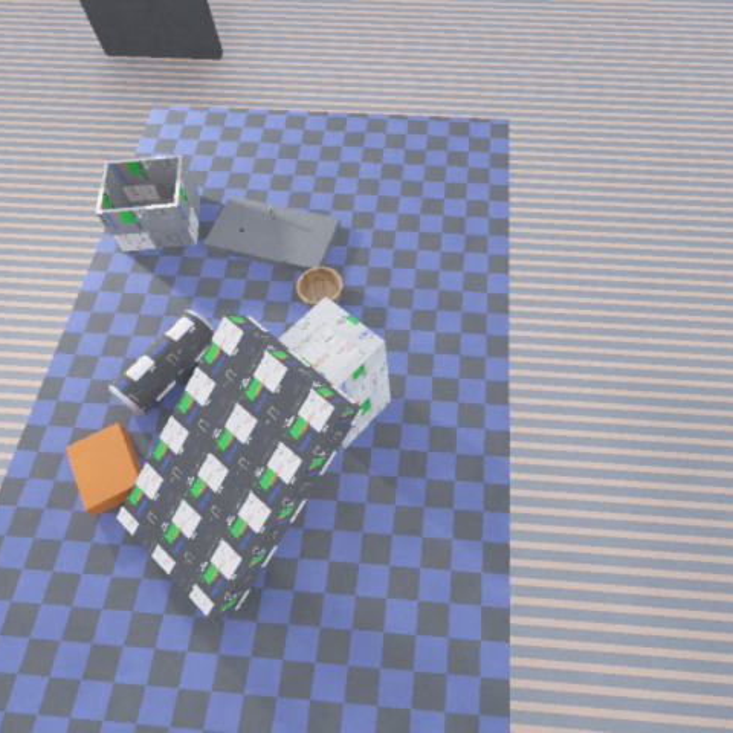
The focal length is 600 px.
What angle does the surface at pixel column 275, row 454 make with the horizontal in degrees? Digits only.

36

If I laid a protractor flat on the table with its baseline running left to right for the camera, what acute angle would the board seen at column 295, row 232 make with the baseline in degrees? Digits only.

18

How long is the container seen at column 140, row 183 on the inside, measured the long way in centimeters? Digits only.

9.6

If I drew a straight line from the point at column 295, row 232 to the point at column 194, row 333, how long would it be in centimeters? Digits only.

21.2

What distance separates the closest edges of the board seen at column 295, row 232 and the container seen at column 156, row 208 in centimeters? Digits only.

1.8

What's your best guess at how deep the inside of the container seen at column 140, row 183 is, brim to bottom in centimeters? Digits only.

7.4

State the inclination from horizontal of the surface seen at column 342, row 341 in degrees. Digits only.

0

